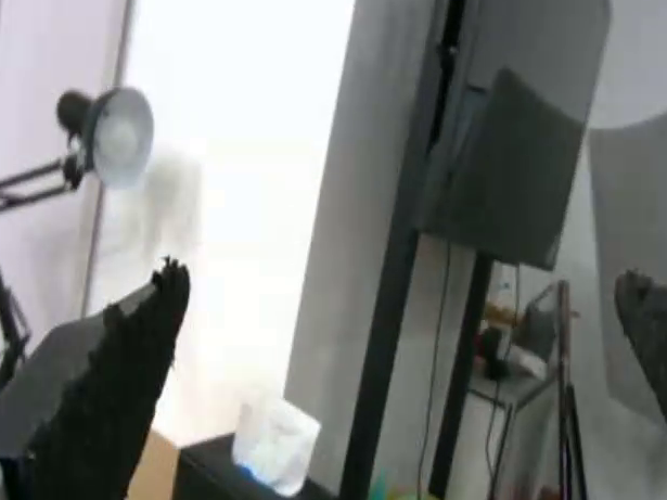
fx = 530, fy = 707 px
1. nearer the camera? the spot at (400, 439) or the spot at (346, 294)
spot at (346, 294)
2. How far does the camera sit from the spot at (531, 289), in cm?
255.8
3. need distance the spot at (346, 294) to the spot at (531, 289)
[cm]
187.3
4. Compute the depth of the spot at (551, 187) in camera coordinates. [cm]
126.1
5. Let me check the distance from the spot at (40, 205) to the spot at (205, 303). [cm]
46.4
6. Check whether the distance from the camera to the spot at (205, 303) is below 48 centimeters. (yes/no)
no
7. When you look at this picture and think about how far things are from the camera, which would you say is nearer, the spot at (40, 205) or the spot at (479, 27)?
spot at (479, 27)
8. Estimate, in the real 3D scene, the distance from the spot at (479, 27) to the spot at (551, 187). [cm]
59.1
